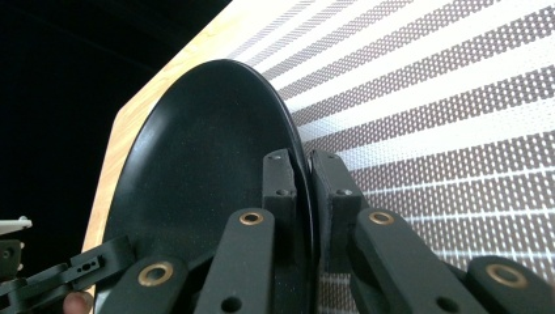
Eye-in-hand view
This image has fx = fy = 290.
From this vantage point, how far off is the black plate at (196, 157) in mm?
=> 181
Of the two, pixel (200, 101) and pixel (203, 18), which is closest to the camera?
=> pixel (200, 101)
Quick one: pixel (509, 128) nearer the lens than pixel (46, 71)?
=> yes
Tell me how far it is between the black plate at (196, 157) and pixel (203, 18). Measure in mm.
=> 1479
